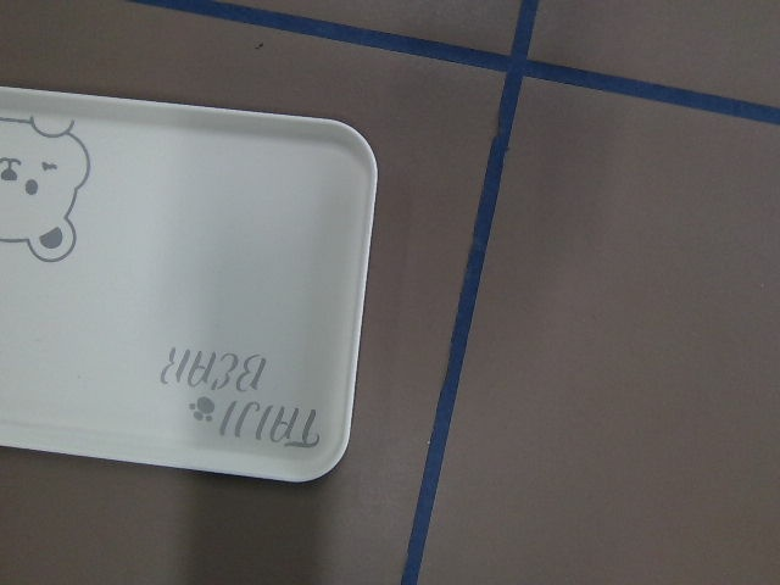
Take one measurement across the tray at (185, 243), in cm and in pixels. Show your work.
Actual span: about 22.6 cm
Edge pixels: (155, 463), (191, 107)
Apparent span = sqrt((191 - 155)^2 + (463 - 107)^2) = 358 px
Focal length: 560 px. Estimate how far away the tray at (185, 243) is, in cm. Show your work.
Depth = focal length * actual span / apparent span = 560 * 22.6 / 358 = 35.4 cm
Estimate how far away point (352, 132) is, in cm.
34.7
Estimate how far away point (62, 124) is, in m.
0.35
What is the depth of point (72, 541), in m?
0.37
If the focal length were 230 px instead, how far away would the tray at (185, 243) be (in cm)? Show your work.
Depth = focal length * actual span / apparent span = 230 * 22.6 / 358 = 14.5 cm
